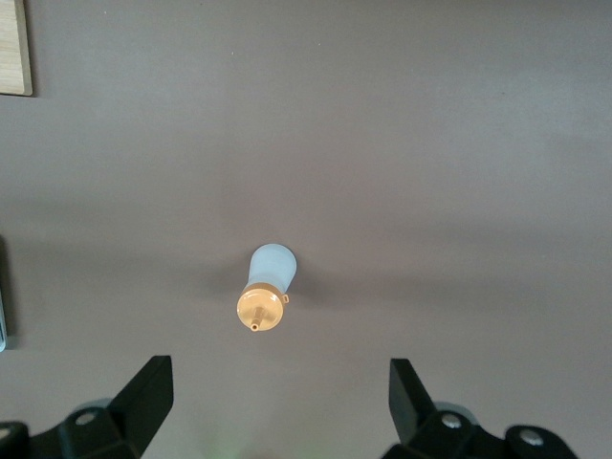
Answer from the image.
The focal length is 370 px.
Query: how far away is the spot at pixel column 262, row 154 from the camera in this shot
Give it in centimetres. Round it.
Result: about 53 centimetres
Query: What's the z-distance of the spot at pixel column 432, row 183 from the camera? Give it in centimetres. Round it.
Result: about 54 centimetres
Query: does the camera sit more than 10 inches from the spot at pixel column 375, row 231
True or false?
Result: true
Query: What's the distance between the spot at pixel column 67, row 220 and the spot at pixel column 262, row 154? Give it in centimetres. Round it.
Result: about 32 centimetres
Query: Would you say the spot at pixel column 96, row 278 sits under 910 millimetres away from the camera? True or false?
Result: true
